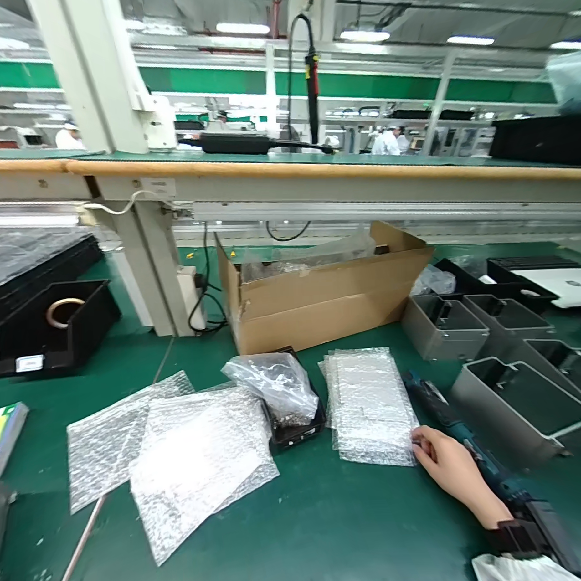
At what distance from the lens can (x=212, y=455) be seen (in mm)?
412

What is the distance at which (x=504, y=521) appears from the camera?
0.326 m

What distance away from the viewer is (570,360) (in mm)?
583

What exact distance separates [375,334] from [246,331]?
0.436 metres

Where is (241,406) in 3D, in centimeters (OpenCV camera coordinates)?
(-9.8, 23.1, 48.7)

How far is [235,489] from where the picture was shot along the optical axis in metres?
0.386

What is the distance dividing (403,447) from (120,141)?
738 millimetres

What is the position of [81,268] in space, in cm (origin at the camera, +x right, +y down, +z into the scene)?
(-81.5, -8.6, 95.3)

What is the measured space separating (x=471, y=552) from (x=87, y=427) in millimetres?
644

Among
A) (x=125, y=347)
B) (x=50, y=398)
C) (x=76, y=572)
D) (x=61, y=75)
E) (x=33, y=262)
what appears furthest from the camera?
(x=33, y=262)

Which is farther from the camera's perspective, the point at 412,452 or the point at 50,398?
the point at 50,398

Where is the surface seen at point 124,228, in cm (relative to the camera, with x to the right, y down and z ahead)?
(-35.0, -13.0, 51.5)

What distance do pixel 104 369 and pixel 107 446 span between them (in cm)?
24.9

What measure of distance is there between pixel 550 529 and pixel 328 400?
1.088 ft

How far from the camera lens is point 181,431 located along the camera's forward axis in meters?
0.446

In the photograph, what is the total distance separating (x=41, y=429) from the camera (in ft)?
1.570

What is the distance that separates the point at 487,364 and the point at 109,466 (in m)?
0.736

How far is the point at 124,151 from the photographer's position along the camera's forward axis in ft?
1.433

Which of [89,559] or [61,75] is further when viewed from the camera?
[61,75]

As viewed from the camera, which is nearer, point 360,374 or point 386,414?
point 386,414

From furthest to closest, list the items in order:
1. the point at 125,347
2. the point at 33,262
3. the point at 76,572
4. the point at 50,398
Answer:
the point at 33,262, the point at 125,347, the point at 50,398, the point at 76,572

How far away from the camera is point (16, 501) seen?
1.193 feet

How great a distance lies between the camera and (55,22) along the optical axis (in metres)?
0.348
